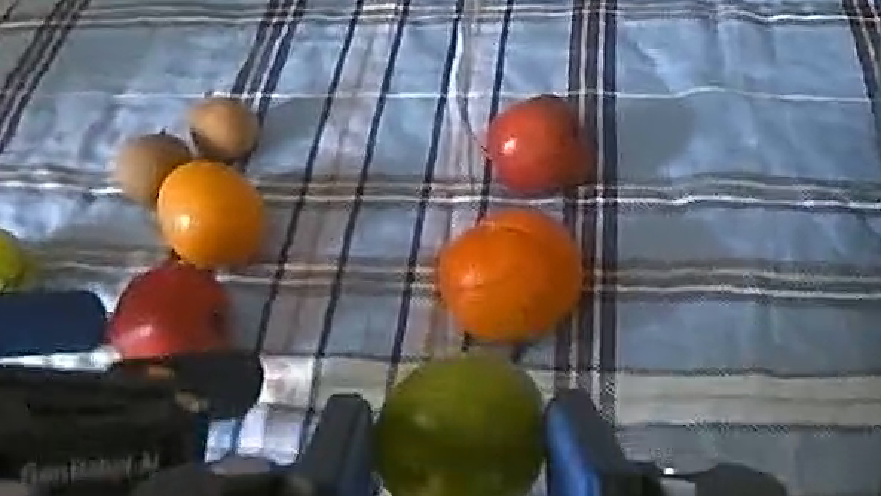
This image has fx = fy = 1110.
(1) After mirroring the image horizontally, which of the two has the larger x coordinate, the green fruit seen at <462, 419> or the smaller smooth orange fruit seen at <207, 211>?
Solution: The smaller smooth orange fruit.
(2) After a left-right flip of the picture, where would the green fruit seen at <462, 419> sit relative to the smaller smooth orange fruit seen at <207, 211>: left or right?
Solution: Left.
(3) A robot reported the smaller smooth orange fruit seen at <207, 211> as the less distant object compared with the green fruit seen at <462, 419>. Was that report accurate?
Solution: No.
